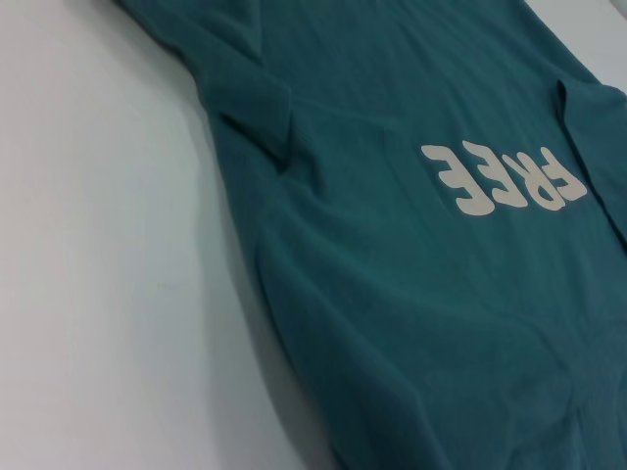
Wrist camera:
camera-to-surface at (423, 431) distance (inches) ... 8.0
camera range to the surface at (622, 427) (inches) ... 11.4
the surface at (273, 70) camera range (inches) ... 13.0
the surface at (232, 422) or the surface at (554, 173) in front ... surface at (232, 422)
